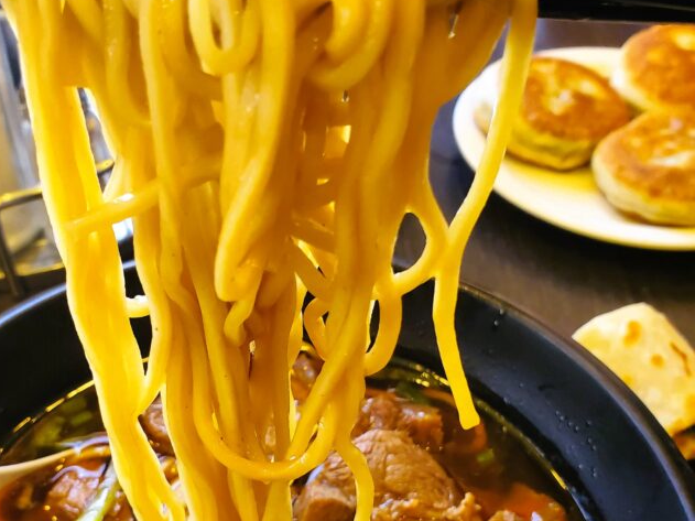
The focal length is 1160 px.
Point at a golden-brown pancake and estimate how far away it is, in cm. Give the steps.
Position in the image: (562, 115)
Edge pixels: (485, 131), (612, 89)
Size in the image = √((612 − 485)² + (131 − 89)²) = 134 px
Actual size ≈ 7.9 cm
Depth = focal length × actual size ÷ size in the image = 1160 × 7.9 ÷ 134 = 68.4 cm
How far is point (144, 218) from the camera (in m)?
0.391
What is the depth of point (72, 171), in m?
0.397
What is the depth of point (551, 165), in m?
0.677
